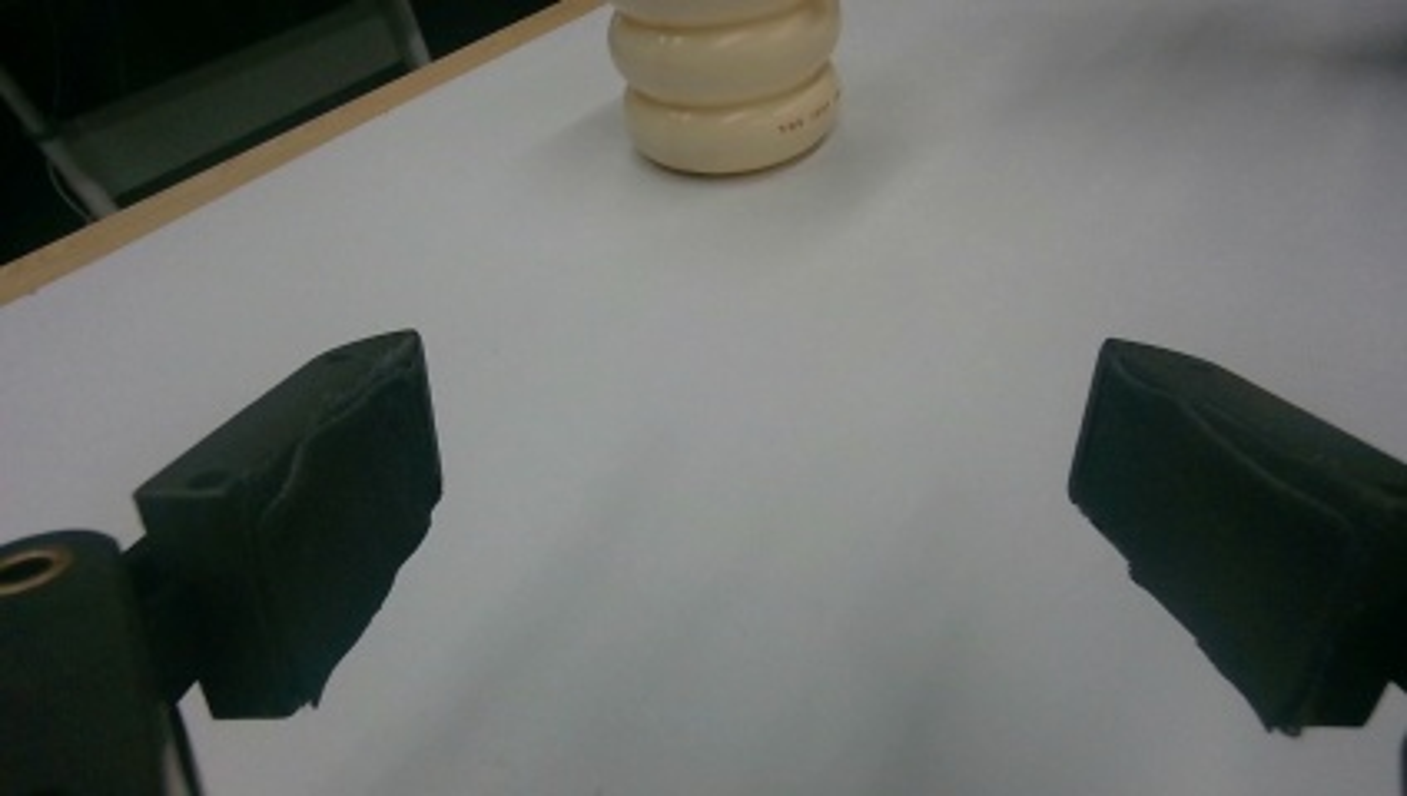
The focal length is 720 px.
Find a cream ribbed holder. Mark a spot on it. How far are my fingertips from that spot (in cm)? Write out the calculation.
Where the fingertips would meet: pixel (768, 411), depth ~ 11.2 cm
Cream ribbed holder: pixel (721, 58), depth ~ 28.8 cm
Ahead = object depth - fingertip depth = 28.8 - 11.2 = 17.6 cm
Right of the fingertips ~ -0.3 cm
Down from the fingertips ~ -13.9 cm
Total distance = sqrt(ahead**2 + right**2 + down**2) = sqrt(17.6**2 + (-0.3)**2 + (-13.9)**2) = 22.4 cm
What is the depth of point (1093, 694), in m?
0.154
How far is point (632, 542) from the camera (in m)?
0.198
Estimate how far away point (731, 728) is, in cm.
15.9
